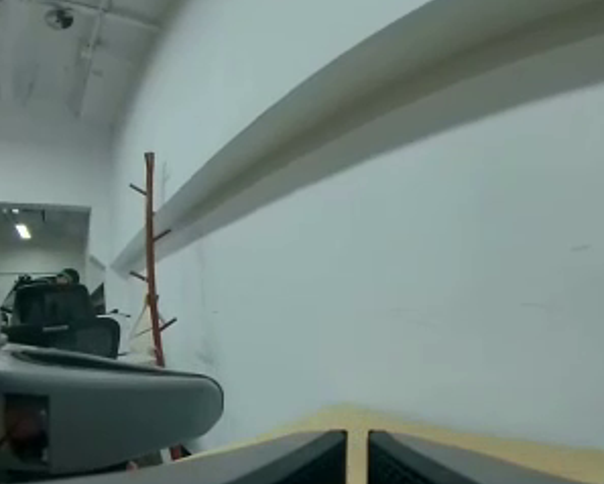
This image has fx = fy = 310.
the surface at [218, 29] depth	42.8 inches.
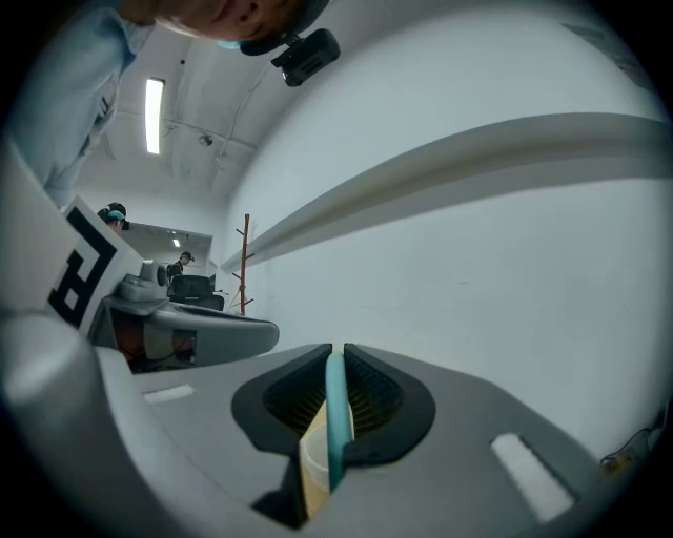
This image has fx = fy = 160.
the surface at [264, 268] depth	55.1 inches.
